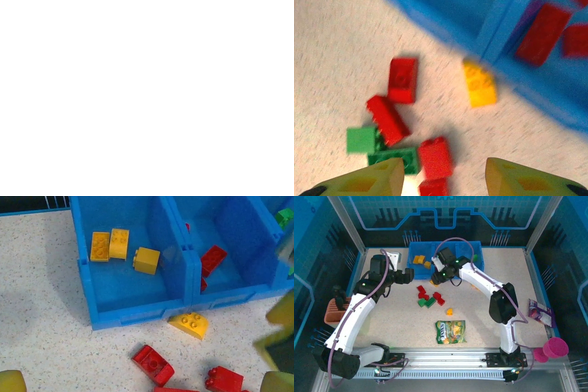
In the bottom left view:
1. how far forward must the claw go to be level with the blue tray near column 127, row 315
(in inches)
9.0 in.
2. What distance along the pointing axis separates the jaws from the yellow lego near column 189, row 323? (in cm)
26.0 cm.
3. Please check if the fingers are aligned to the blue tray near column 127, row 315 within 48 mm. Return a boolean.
False
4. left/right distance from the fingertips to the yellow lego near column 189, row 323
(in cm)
Right: 7.7 cm.
